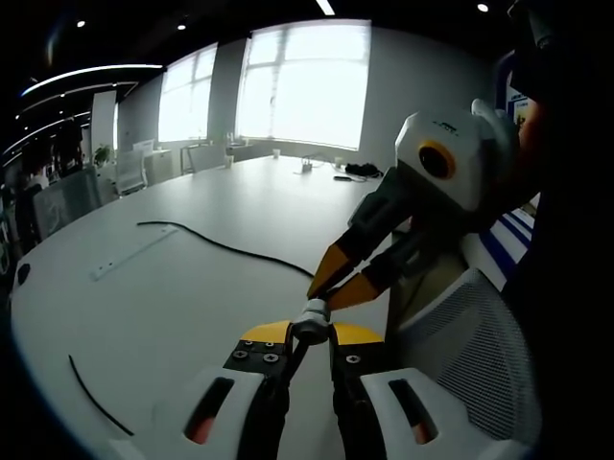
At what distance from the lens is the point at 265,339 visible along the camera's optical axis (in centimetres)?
8.7

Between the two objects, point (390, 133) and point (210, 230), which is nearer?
point (210, 230)

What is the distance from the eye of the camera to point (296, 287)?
1.229 feet

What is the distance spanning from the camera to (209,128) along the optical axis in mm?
2903

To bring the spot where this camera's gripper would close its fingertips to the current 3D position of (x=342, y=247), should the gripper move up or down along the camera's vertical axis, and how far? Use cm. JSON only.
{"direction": "up", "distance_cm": 4.6}

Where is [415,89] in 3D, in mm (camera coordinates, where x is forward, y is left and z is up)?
(1650, -1203, 1624)

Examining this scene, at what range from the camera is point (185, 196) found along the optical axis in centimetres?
74.4

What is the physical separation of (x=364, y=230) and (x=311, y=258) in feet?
1.043

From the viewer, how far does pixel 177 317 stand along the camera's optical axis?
0.862 feet

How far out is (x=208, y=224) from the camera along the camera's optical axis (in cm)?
55.4

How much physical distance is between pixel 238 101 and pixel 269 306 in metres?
3.261

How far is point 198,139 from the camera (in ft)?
10.026

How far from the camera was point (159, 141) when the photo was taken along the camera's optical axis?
3479 mm

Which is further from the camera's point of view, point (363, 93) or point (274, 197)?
point (363, 93)

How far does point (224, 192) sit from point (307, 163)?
854 millimetres

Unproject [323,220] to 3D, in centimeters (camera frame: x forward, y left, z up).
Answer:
(66.3, -4.5, 3.7)

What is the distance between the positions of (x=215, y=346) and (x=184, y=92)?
4.635 metres

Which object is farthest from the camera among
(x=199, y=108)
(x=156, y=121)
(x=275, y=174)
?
(x=156, y=121)

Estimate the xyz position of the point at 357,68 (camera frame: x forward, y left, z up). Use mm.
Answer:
(1836, -579, 2005)

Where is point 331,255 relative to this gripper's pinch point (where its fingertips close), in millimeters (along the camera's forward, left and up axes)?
(44, -13, 40)

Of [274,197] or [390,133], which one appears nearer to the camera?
[274,197]

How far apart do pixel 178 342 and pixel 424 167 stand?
0.361 m

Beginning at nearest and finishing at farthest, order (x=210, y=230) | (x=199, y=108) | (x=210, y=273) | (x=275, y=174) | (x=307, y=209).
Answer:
(x=210, y=273) < (x=210, y=230) < (x=307, y=209) < (x=275, y=174) < (x=199, y=108)

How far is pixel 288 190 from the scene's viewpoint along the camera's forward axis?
0.930 m

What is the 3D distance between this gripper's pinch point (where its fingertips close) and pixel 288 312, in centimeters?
22.0

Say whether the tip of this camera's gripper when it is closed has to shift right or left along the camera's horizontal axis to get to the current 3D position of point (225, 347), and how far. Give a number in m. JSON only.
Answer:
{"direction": "left", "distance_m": 0.124}

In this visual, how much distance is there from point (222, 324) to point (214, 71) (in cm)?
398.1
